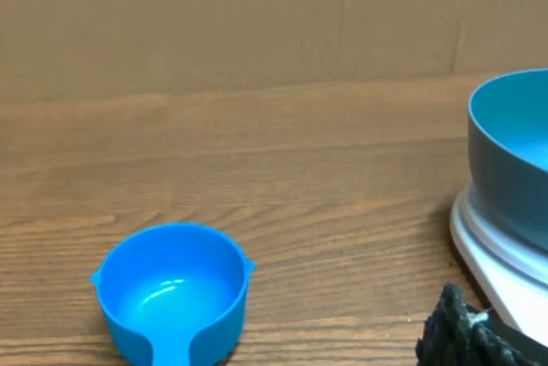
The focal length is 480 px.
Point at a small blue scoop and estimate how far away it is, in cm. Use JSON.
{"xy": [170, 277], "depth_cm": 31.9}
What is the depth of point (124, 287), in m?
0.30
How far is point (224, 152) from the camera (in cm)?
47.8
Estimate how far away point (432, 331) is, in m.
0.10
